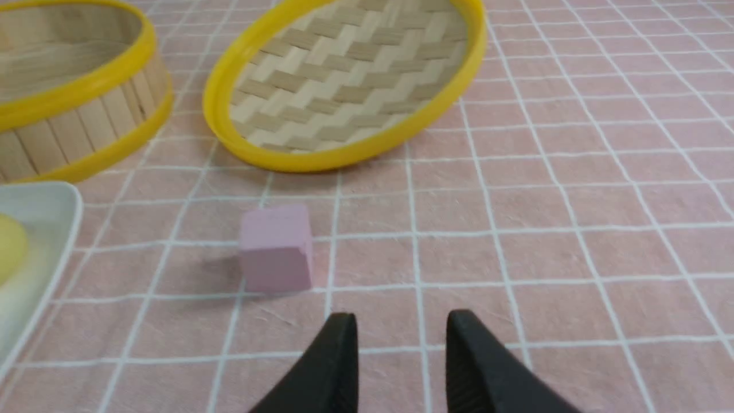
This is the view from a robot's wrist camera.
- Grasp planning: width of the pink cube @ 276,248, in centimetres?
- approx. 3.4 centimetres
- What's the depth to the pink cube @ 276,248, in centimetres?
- approx. 25.5 centimetres
